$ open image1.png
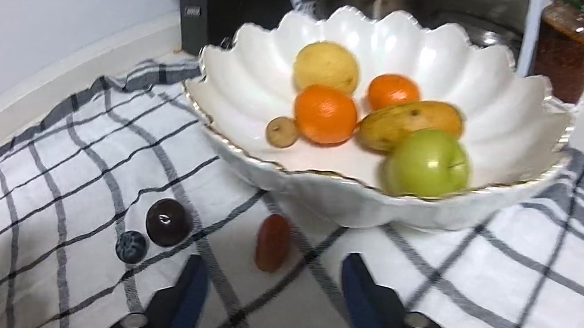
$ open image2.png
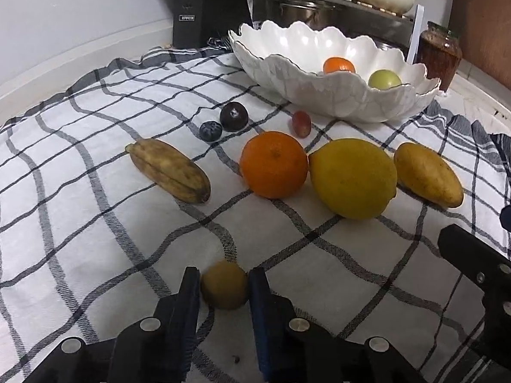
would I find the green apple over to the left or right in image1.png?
Right

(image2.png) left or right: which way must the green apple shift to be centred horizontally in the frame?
Left

